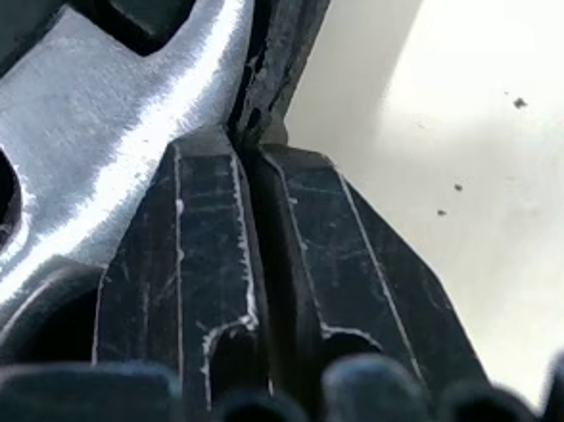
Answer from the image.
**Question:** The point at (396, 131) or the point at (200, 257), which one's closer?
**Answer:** The point at (200, 257).

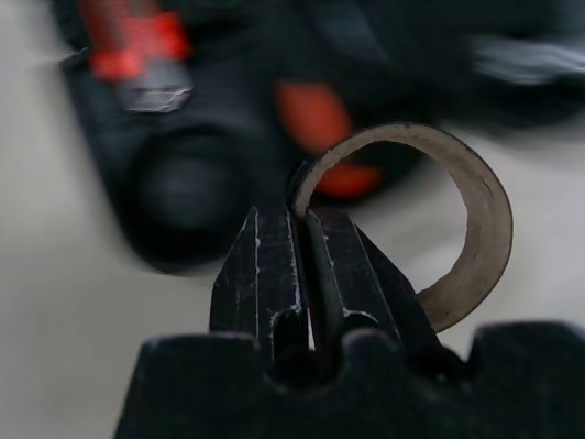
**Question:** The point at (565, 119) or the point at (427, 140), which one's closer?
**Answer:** The point at (427, 140).

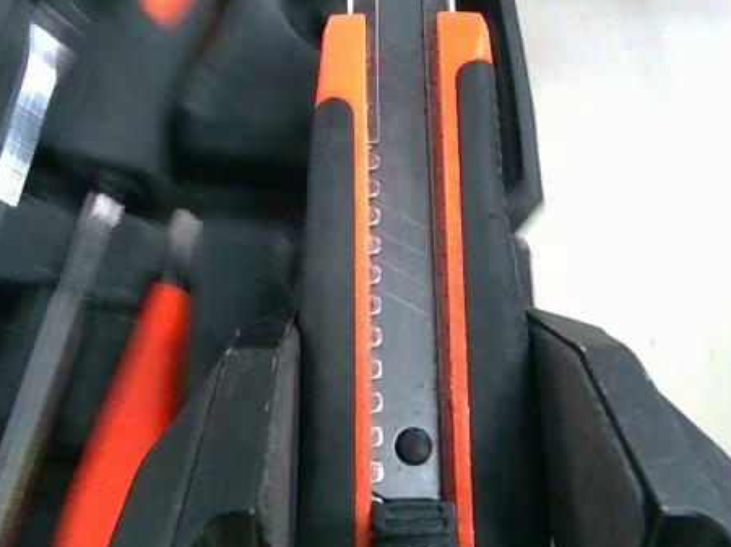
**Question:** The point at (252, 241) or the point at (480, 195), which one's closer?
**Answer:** The point at (480, 195).

